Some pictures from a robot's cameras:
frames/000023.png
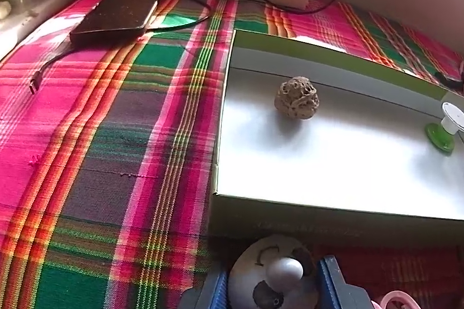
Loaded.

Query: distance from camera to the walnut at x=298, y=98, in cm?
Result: 17.7
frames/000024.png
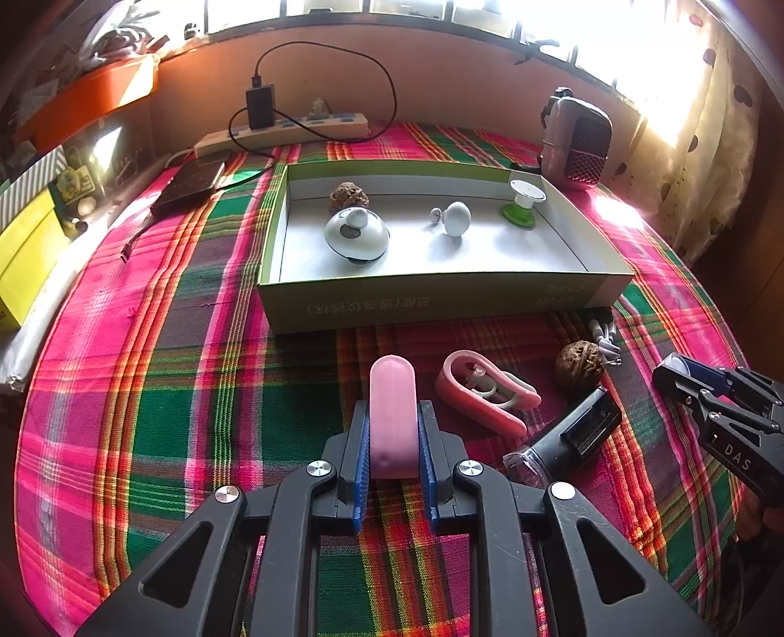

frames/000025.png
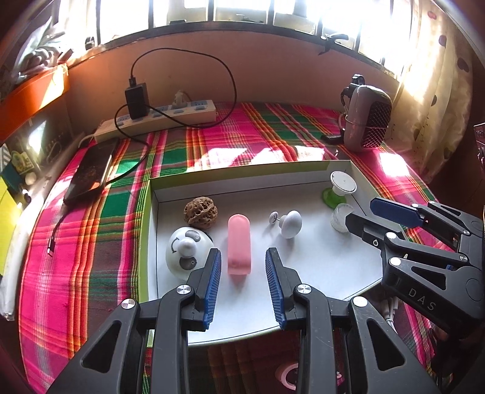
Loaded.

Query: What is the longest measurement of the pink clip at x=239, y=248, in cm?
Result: 4.9
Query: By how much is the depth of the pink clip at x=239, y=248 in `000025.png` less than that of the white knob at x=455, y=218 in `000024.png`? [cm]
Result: 6.2
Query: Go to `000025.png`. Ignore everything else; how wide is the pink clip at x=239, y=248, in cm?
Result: 1.7
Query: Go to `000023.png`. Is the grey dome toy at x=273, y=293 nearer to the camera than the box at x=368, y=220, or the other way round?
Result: grey dome toy
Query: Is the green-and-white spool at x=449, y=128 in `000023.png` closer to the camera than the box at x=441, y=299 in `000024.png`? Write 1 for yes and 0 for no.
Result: 0
